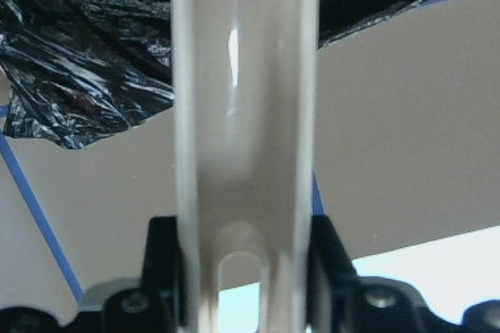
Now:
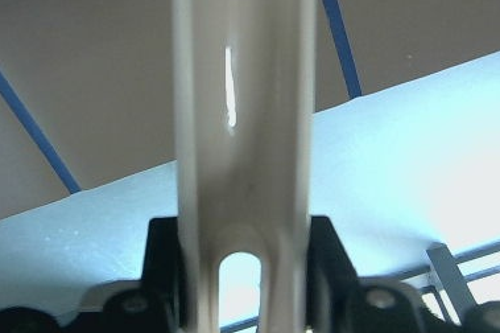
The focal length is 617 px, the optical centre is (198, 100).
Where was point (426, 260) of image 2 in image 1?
out of view
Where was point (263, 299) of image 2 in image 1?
moved
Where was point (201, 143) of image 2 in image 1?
moved
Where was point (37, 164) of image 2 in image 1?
[62, 293]
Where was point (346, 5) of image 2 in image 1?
[324, 191]
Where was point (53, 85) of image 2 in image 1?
[86, 232]
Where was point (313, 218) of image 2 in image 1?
on the gripper
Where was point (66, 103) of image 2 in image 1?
[94, 247]
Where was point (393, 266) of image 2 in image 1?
out of view
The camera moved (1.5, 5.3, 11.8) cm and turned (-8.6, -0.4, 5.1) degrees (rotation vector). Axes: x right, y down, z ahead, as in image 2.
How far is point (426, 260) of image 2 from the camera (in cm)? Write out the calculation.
Same point in image 1: out of view, so can't triangulate
Estimated depth ≈ 179.9 cm
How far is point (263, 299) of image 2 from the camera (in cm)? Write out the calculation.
Same point in image 1: it moved, so can't triangulate
Estimated depth ≈ 14.7 cm
